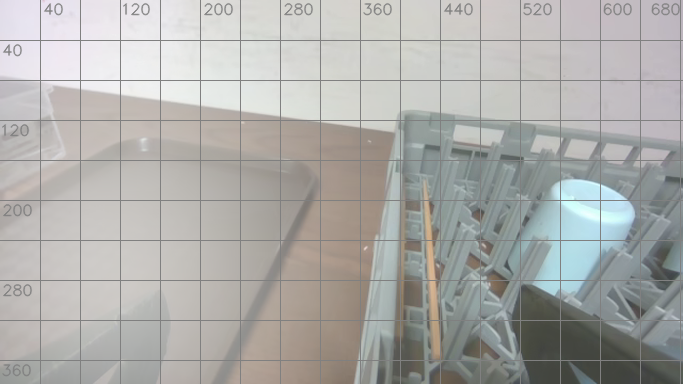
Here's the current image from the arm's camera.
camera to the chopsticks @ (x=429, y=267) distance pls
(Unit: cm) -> 31.5 cm
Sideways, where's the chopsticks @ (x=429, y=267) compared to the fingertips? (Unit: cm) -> right 8.2 cm
